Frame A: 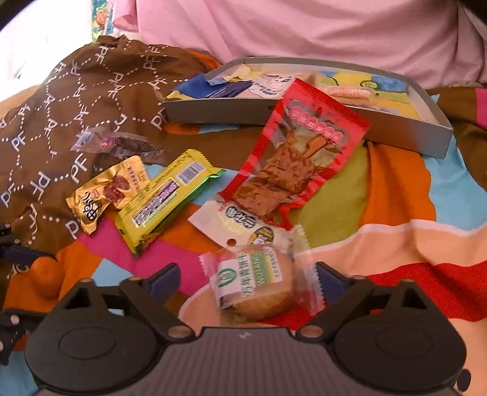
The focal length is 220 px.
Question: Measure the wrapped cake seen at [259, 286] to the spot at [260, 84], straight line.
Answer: 25.0 cm.

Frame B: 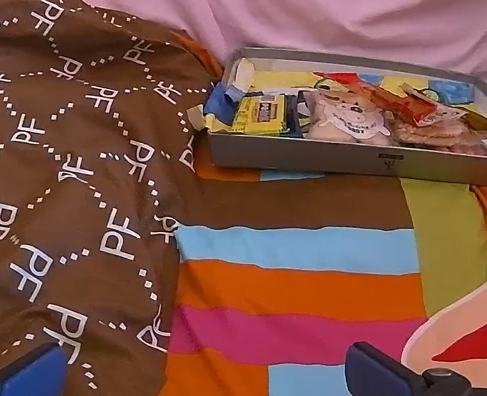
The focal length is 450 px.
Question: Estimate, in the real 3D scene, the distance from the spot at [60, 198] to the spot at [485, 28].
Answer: 61.8 cm.

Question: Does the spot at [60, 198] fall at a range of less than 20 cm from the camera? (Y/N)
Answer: N.

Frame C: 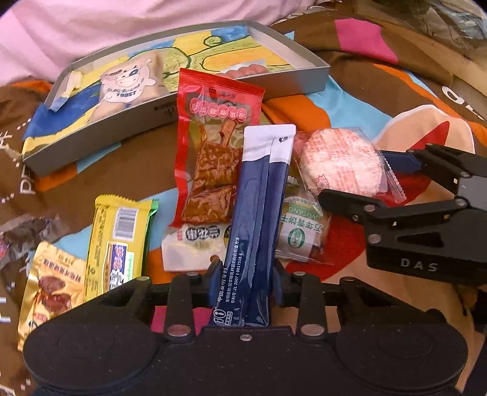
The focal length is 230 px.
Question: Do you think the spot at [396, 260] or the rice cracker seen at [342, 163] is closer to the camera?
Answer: The spot at [396, 260].

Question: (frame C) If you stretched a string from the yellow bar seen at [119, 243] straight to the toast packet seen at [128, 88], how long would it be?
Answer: 16.5 cm.

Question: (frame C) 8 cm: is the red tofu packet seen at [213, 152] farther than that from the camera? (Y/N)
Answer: Y.

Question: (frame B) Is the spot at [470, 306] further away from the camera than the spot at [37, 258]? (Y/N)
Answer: Y.

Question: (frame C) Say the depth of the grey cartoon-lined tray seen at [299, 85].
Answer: 21.6 cm.

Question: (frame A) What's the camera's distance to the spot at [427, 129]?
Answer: 14.8 cm.

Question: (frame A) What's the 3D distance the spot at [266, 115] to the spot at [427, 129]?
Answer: 16.6 cm.

